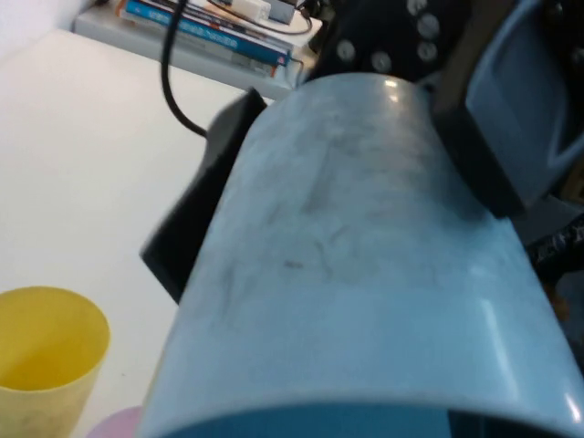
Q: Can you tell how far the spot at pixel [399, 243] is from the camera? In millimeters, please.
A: 85
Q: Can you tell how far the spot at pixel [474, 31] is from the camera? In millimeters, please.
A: 118
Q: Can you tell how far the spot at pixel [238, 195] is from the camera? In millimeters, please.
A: 113
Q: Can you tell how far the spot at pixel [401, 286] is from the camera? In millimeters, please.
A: 87
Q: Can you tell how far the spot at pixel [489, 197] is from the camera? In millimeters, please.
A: 106
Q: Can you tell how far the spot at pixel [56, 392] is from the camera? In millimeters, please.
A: 334
